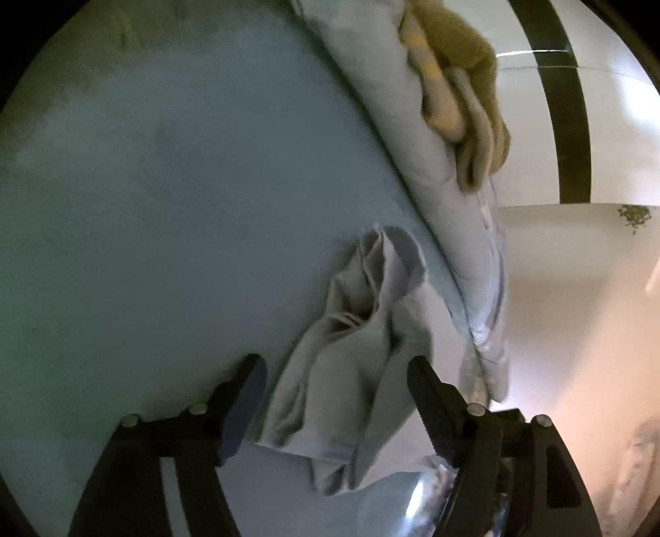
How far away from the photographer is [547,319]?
130.2cm

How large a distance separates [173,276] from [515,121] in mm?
1637

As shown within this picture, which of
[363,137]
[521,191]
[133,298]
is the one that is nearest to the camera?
[133,298]

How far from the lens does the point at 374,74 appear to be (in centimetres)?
17.0

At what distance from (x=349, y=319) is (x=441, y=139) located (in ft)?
0.789

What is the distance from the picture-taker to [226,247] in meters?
0.120

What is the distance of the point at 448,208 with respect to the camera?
0.285 metres

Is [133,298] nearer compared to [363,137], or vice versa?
[133,298]

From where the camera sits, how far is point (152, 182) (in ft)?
0.290

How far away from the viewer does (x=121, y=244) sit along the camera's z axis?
79 millimetres

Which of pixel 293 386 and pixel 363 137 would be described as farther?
pixel 363 137

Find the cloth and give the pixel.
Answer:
[351,364]

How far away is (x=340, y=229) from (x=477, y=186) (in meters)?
0.221

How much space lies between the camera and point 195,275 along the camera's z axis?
0.352 feet

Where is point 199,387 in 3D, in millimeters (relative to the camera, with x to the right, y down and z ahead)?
(-65, 51, 105)

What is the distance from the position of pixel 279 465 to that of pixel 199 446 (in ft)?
0.306

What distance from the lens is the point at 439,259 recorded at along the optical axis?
34.0 centimetres

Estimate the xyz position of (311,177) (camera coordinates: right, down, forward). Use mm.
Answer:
(-14, -75, 165)
